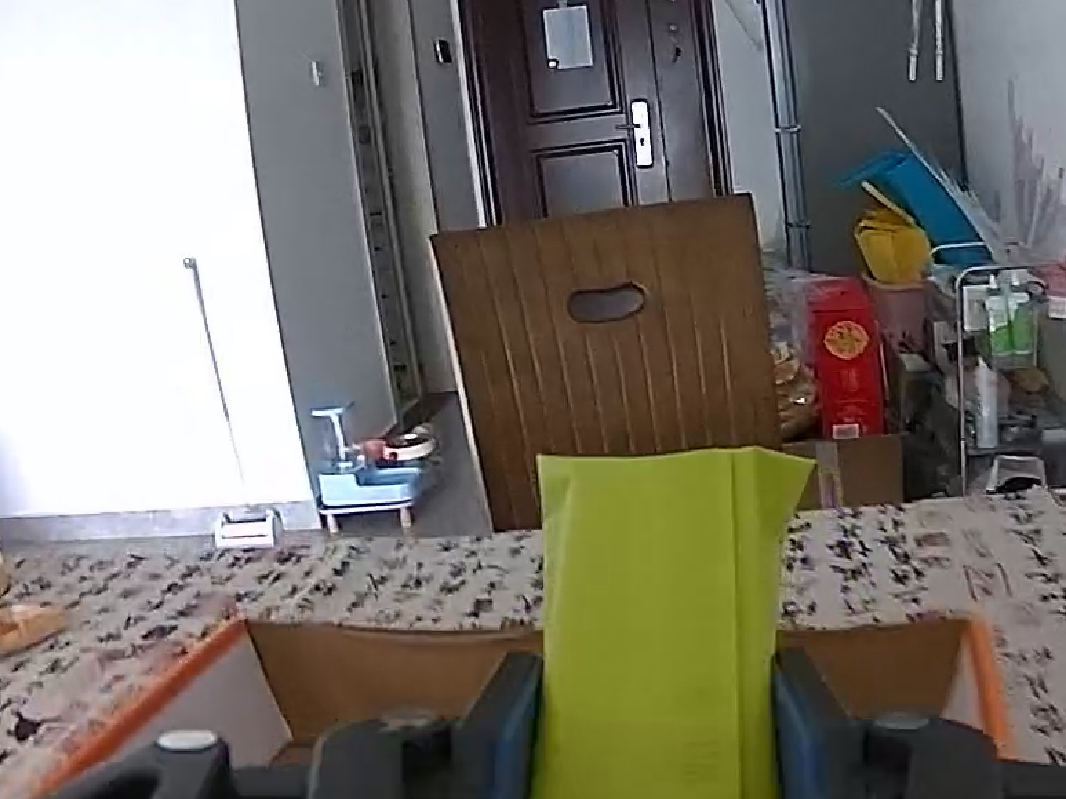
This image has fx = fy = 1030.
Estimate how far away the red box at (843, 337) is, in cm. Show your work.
Physical span ≈ 30.6 cm
Opposite edges: (837, 278), (855, 437)
Span in the image = sqrt((855 - 837)^2 + (437 - 278)^2) = 160 px
Distance = focal length * physical span / span in the image = 1030 * 30.6 / 160 = 197.0 cm
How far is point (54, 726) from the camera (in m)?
0.48
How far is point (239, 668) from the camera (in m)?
0.43
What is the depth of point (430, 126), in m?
3.99
